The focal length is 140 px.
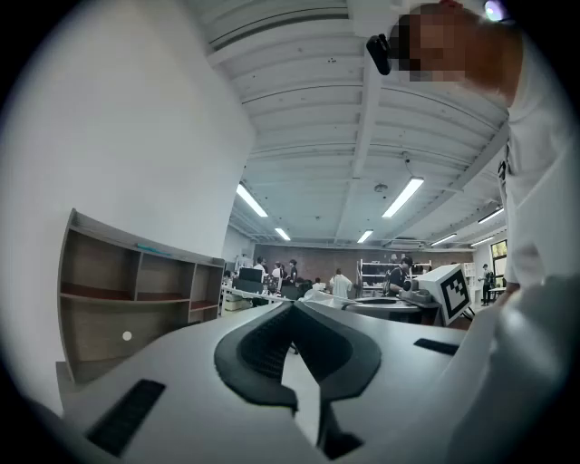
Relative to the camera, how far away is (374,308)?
0.491 ft

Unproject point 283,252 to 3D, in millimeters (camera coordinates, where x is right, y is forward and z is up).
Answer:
(-237, 4908, -725)

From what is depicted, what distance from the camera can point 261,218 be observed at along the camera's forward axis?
13.601 feet

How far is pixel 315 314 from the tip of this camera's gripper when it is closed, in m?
0.026

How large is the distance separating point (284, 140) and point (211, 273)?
1761mm

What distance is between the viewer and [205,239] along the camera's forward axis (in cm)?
88.6

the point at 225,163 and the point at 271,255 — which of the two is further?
the point at 271,255

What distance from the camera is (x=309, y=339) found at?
3.01 inches

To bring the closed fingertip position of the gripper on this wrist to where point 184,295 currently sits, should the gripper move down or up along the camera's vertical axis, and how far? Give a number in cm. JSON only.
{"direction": "down", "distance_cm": 30.7}

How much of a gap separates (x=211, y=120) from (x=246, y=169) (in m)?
1.446

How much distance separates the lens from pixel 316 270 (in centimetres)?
465.8

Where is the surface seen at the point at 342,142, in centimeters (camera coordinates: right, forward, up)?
(67.9, 152.1, 116.7)

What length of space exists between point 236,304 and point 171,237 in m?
3.064

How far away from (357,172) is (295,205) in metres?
1.770

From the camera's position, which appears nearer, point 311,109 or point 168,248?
point 168,248

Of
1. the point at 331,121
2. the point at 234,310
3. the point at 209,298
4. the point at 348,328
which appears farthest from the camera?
the point at 234,310

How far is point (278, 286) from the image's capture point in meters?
3.195

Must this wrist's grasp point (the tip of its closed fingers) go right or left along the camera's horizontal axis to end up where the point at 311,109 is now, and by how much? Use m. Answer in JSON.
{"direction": "right", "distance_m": 0.225}

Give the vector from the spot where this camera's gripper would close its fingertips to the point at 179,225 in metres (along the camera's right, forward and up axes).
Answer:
(-0.657, 0.570, 0.097)

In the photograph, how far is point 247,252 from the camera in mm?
4833

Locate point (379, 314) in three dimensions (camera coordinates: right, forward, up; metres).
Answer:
(0.119, 0.146, -0.110)

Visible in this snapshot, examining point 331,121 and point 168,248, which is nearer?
point 168,248

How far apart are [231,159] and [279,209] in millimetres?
2495

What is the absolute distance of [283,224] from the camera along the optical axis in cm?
440.2

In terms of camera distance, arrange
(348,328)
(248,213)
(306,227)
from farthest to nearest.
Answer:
(306,227)
(248,213)
(348,328)

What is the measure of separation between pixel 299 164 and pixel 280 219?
233.4 centimetres

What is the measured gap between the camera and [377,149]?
150.7 centimetres
